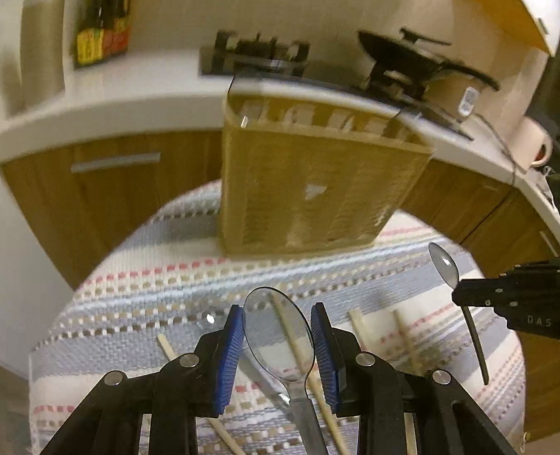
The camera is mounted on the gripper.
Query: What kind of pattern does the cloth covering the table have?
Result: Stripes
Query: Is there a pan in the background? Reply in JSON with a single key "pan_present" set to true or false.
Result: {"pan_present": true}
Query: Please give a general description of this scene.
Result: Black gripper fingers reach over a table with a patterned cloth, where spoons and thin wooden sticks lie in front of a golden-brown box. Another black gripper holds a spoon at the right. Behind the table is a kitchen counter with a dark pan on a stove.
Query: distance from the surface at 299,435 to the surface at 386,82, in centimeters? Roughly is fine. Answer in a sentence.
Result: The actual distance between the surface at 299,435 and the surface at 386,82 is close to 79 cm.
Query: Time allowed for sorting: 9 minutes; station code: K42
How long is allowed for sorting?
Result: 9 minutes
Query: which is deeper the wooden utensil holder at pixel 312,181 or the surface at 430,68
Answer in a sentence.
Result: Looking at the wooden utensil holder at pixel 312,181 and the surface at 430,68, the one further back is the surface at 430,68.
